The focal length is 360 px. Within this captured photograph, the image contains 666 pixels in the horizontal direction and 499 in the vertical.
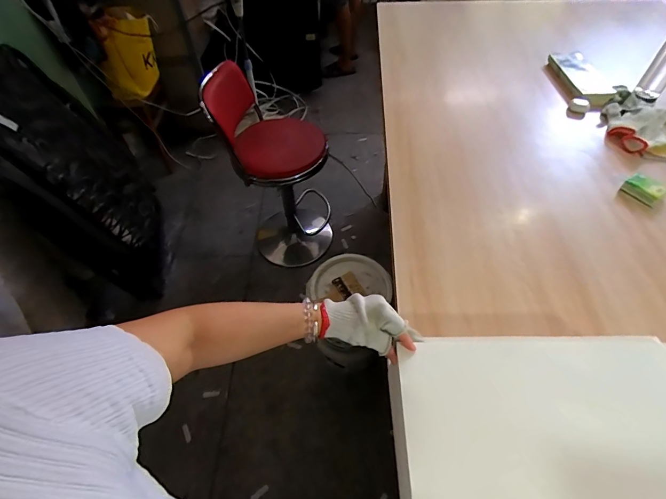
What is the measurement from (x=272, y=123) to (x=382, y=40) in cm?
48.1

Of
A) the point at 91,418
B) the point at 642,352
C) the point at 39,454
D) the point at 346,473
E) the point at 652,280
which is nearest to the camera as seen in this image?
the point at 39,454

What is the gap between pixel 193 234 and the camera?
1887mm

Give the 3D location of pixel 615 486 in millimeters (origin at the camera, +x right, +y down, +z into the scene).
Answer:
(306, 257, 391)

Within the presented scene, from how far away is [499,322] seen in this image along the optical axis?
642mm

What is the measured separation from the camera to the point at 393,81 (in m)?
1.103

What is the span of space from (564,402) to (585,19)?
1.584 meters

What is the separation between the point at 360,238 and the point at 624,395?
130.5 cm

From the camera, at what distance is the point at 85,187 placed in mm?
1232

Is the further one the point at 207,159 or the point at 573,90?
the point at 207,159

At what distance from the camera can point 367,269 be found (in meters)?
1.086

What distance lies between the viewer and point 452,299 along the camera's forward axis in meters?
0.676

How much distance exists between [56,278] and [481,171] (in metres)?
1.613

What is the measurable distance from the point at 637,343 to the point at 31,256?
1.757 m

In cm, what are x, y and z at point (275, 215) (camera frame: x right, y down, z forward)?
(-29.0, -17.4, 182.8)

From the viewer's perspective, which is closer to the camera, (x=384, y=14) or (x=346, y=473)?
(x=346, y=473)

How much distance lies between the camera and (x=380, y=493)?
112.3cm

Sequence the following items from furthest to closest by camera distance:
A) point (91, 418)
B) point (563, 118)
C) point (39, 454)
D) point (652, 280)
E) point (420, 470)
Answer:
1. point (563, 118)
2. point (652, 280)
3. point (420, 470)
4. point (91, 418)
5. point (39, 454)

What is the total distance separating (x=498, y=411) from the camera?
454 millimetres

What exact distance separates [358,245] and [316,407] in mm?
732

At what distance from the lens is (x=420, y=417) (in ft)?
1.479

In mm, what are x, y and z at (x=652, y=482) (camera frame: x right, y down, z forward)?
(343, 251, 388)

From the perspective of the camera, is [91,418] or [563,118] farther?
[563,118]
